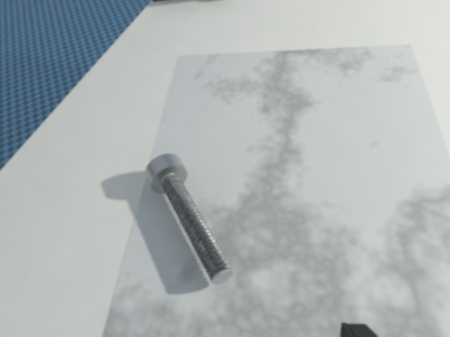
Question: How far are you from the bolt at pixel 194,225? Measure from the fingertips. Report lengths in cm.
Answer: around 16.6 cm

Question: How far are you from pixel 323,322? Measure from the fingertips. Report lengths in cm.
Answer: around 17.0 cm

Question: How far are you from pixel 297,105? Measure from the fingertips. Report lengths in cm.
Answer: around 28.3 cm

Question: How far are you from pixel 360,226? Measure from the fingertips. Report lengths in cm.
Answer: around 20.9 cm

